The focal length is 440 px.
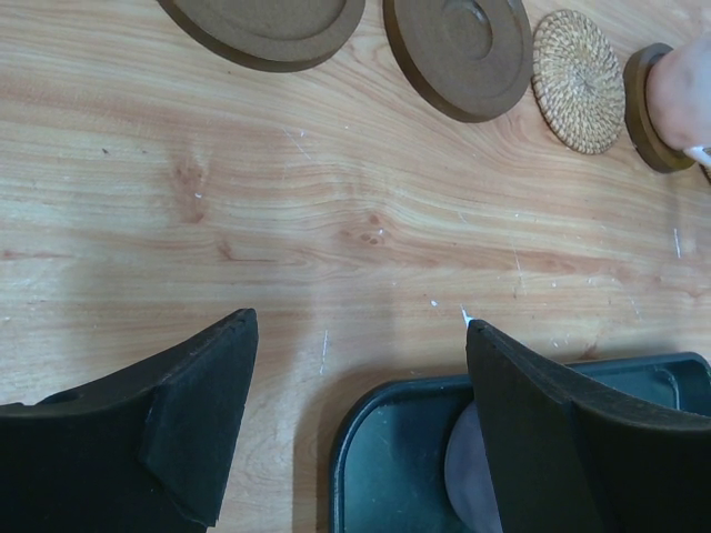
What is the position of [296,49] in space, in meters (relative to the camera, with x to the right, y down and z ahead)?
(-0.031, -0.103, 0.202)

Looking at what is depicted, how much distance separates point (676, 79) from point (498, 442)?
1.156 ft

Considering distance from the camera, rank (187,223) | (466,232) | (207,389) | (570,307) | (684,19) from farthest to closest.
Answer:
(684,19) > (570,307) > (466,232) > (187,223) > (207,389)

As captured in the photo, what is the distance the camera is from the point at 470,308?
0.256 metres

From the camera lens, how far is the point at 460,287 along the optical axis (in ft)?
0.831

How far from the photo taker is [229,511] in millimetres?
183

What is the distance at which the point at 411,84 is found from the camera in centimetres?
24.6

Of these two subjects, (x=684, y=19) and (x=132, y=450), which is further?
(x=684, y=19)

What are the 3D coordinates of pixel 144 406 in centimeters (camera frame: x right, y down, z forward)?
(-3.8, 2.4, 7.4)

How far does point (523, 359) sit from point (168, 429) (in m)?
0.079

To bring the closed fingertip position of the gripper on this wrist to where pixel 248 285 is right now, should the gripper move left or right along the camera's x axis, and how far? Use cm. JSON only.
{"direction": "left", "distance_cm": 5.0}

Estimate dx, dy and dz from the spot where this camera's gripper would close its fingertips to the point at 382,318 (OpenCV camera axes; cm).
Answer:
(1.1, 0.6, 7.7)

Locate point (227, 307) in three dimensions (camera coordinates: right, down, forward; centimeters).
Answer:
(-5.9, 1.6, 18.9)

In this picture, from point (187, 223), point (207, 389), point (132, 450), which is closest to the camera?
point (132, 450)

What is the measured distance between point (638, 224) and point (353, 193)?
261 millimetres

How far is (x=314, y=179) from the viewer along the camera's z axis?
21.3 centimetres

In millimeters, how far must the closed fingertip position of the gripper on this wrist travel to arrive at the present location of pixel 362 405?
59

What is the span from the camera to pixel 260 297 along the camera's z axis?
0.196 meters

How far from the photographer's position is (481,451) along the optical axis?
0.212 m

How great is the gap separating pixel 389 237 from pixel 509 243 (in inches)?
3.56

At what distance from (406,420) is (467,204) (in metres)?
0.129

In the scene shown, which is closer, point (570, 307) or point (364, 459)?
point (364, 459)

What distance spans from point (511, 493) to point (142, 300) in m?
0.148

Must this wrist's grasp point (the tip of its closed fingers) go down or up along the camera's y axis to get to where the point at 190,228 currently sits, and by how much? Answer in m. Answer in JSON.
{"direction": "up", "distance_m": 0.036}

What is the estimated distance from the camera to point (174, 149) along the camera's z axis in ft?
0.598

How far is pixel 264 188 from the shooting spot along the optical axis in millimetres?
200

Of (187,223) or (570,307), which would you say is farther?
(570,307)
